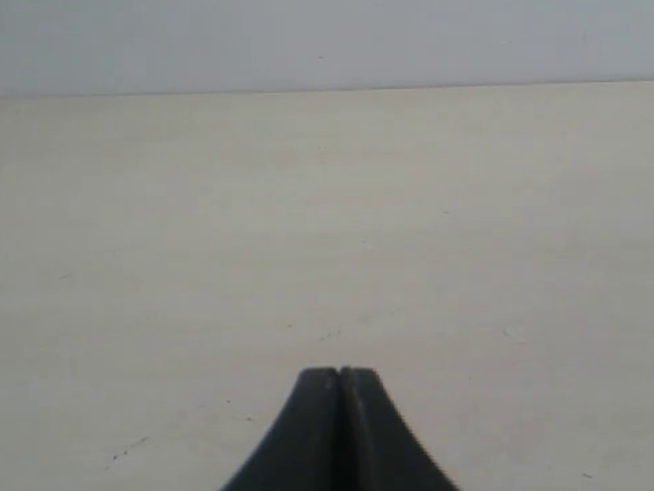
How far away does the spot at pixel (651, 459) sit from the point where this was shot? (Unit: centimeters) The depth is 30.6 cm.
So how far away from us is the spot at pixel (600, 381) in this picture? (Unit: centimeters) That's 34.5 cm.
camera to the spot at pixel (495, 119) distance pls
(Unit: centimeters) About 59.5 cm from the camera.
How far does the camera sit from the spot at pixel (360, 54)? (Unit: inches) Roughly 25.2 in from the viewpoint.
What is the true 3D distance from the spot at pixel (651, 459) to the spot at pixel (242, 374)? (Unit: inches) They're about 8.1 in apart.
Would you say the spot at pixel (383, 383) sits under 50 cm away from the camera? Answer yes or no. Yes.
